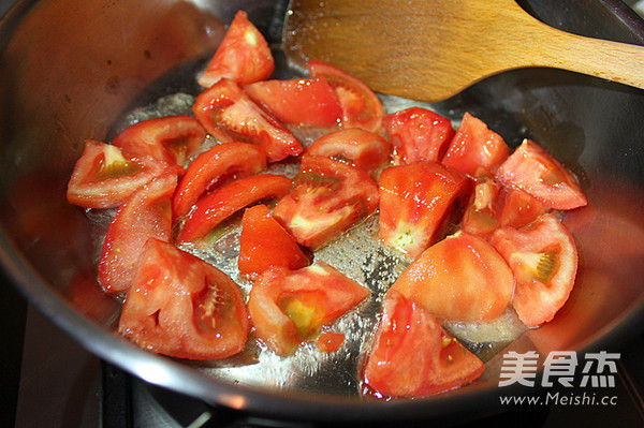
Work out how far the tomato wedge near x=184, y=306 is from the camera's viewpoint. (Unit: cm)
~28.9 centimeters
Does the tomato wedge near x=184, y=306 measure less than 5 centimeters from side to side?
Yes
